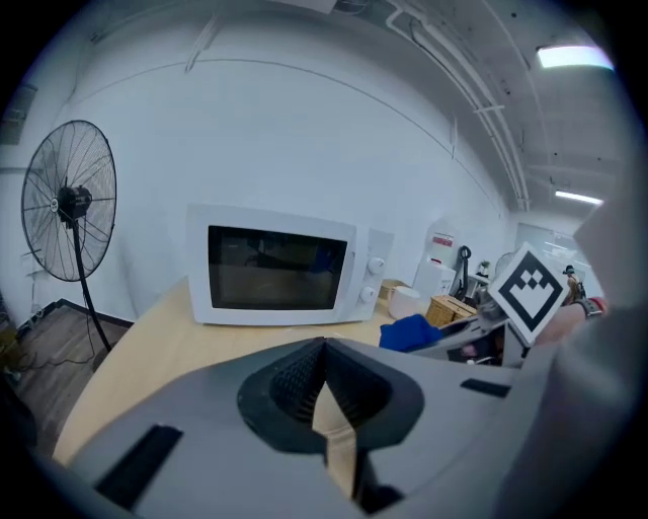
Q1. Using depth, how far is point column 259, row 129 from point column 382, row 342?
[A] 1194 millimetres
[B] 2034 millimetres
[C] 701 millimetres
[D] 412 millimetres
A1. [A]

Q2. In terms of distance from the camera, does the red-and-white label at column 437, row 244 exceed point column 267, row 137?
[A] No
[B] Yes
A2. [B]

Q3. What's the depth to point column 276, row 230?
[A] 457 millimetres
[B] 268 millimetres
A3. [B]

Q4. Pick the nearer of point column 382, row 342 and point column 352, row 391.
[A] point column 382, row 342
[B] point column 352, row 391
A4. [B]

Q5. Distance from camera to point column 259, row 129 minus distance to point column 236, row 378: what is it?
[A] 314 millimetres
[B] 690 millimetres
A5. [B]

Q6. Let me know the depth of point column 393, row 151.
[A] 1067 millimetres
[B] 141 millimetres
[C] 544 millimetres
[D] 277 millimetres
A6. [A]

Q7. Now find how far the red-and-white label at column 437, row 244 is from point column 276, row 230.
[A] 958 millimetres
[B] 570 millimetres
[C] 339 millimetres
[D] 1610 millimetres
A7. [D]

